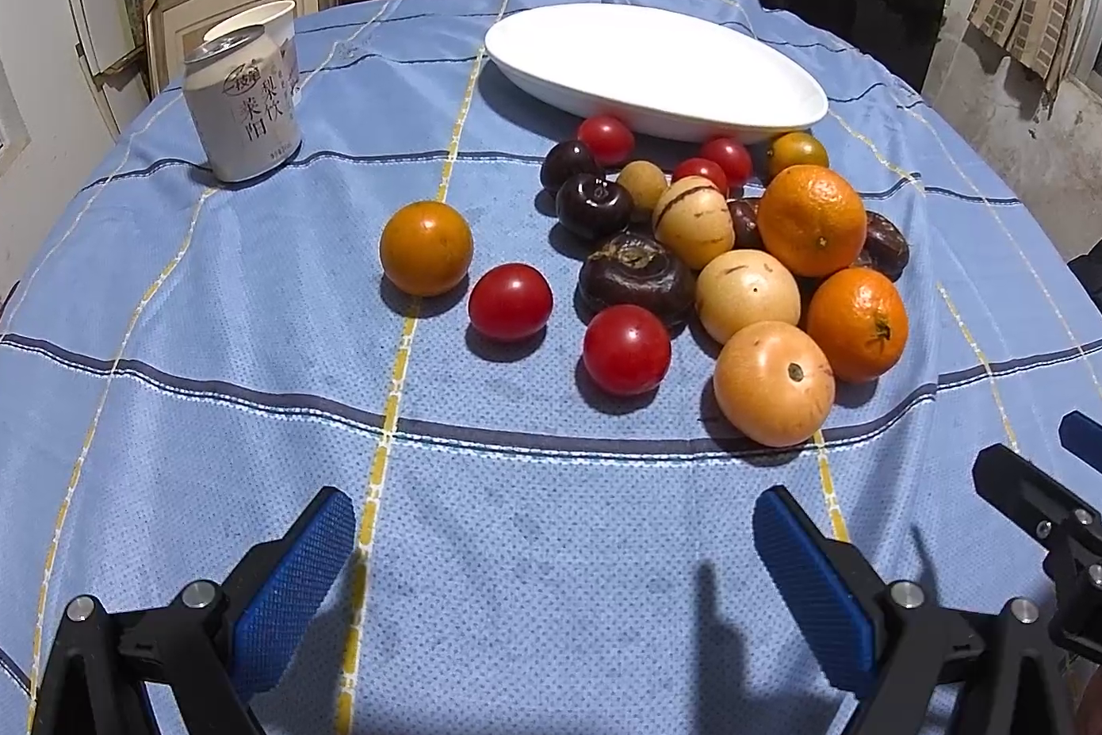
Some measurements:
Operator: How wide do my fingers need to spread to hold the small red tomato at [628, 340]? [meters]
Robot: Looks like 0.030 m.
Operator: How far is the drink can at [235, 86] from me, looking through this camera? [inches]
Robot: Roughly 7.7 in from the viewpoint.
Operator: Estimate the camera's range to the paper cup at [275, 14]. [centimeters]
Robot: It's roughly 24.7 cm from the lens.
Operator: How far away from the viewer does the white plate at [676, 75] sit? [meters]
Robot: It's roughly 0.334 m from the lens.
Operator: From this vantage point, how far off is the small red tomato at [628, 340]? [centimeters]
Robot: Its depth is about 15.6 cm.
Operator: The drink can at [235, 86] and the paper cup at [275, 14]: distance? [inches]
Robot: My estimate is 4.6 in.
